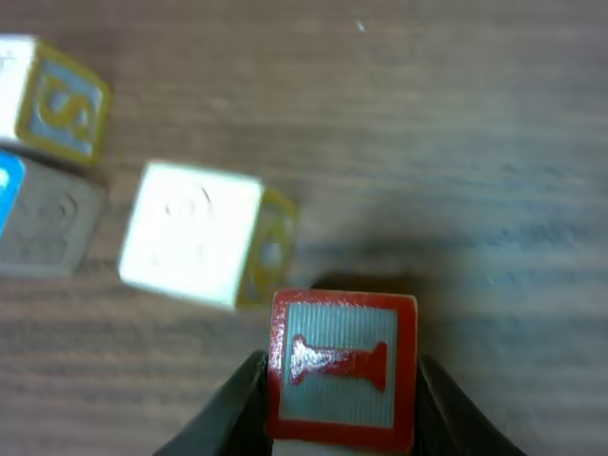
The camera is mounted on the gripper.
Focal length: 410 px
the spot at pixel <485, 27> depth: 12 centimetres.
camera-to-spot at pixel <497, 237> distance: 11 centimetres.
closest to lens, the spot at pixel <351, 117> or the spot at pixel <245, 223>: The spot at pixel <245, 223>.
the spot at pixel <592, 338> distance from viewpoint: 10 centimetres.
